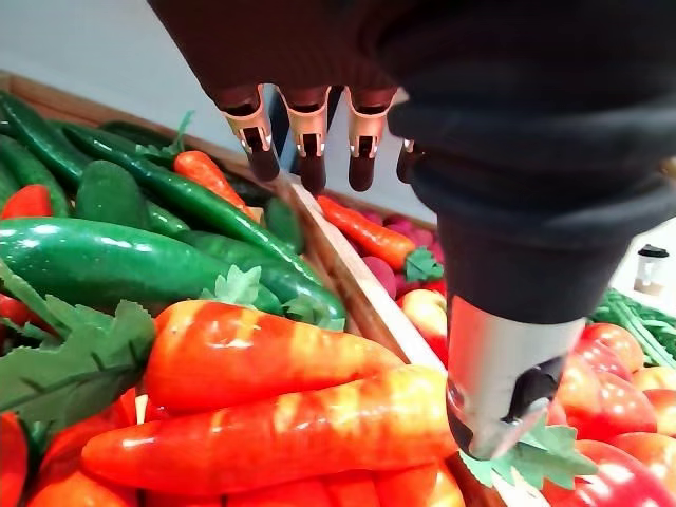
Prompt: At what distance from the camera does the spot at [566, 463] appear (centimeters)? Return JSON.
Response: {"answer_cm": 14.4}

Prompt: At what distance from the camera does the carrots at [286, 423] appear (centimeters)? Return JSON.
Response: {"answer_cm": 12.6}

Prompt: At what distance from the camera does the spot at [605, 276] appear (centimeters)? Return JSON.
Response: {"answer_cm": 6.2}

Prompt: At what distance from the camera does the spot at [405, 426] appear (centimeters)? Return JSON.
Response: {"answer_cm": 13.5}

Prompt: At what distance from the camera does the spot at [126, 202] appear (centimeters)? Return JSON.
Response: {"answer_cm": 27.0}

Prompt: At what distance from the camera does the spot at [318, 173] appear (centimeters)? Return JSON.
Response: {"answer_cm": 19.6}

